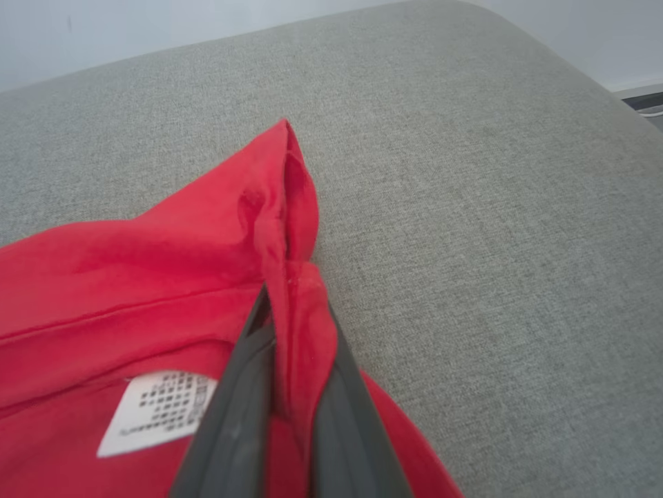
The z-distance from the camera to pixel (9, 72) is 37.0 cm.
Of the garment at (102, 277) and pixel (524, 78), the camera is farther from pixel (524, 78).
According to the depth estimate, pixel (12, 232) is 15.1 cm from the camera.
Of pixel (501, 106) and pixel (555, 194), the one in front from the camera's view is pixel (555, 194).
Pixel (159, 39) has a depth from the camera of 40.0 cm.
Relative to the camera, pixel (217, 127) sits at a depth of 19.7 cm.
